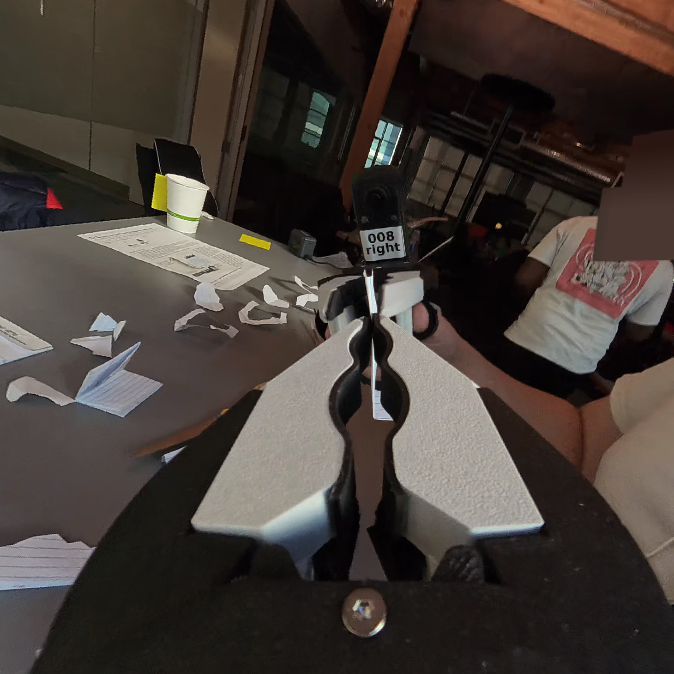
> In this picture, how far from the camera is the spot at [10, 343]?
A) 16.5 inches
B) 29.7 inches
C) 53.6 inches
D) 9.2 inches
A) 16.5 inches
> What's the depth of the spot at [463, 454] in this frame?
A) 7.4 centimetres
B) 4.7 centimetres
A) 7.4 centimetres
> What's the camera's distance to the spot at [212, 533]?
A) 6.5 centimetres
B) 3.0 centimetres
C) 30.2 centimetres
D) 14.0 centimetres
A) 6.5 centimetres
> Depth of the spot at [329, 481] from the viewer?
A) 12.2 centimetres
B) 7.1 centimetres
B) 7.1 centimetres
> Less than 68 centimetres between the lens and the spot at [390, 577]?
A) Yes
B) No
A) Yes
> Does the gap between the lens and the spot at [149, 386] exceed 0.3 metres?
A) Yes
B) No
A) Yes
